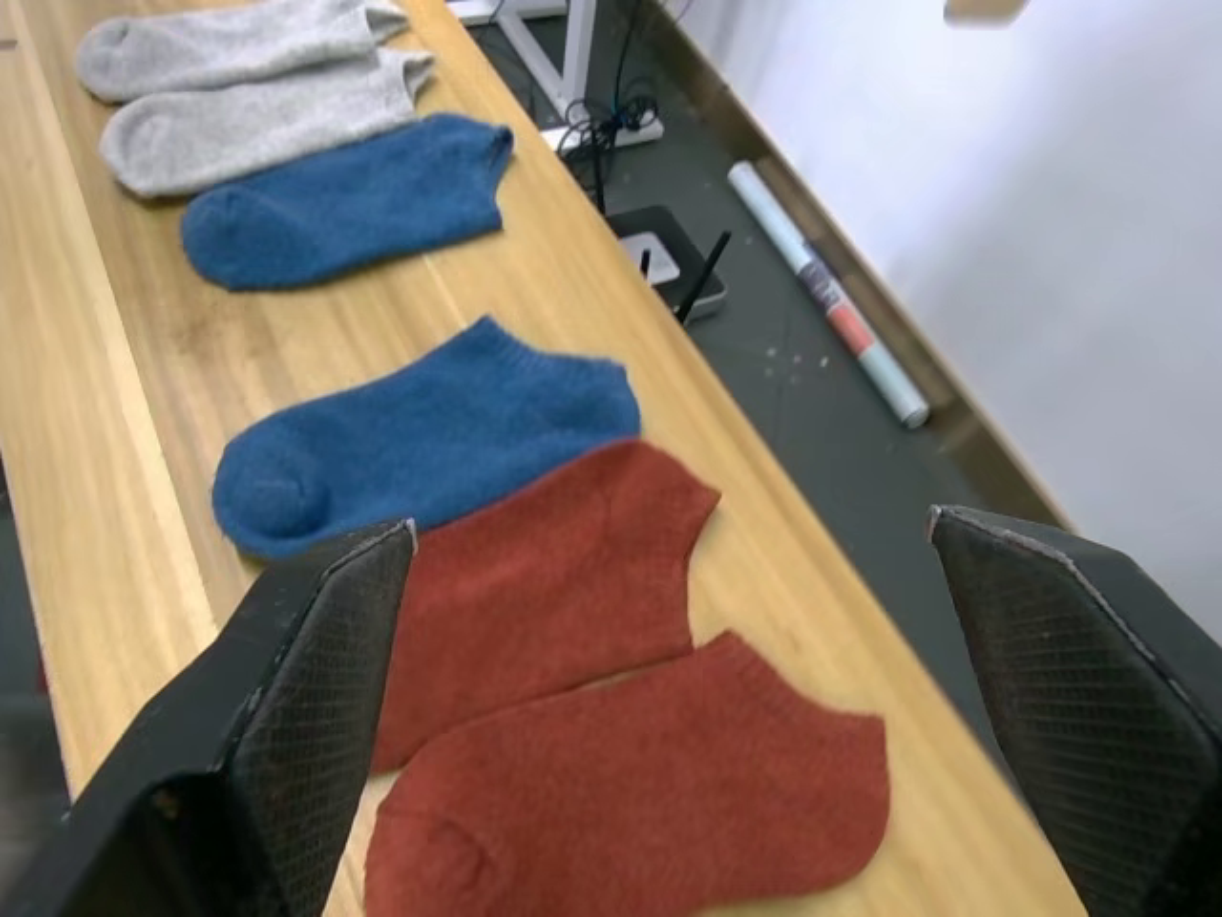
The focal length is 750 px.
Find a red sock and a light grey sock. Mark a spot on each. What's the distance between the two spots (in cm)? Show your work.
Red sock: at (545, 593), depth ≈ 29.7 cm
Light grey sock: at (176, 142), depth ≈ 39.1 cm
Difference across the image ≈ 30.2 cm
Depth difference = 39.1 - 29.7 = 9.4 cm
Straight-line distance = sqrt(difference across the image^2 + depth difference^2) = sqrt(30.2^2 + 9.4^2) = 31.6 cm
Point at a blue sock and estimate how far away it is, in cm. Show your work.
Location: (413, 190)
Edge pixels: (189, 258), (506, 159)
Size in pixels = sqrt((506 - 189)^2 + (258 - 159)^2) = 332 px
Physical size ≈ 18.2 cm
Depth = focal length * physical size / size in pixels = 750 * 18.2 / 332 = 41.1 cm
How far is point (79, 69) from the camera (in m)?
0.409
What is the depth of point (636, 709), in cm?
28.0
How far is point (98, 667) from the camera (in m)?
0.265
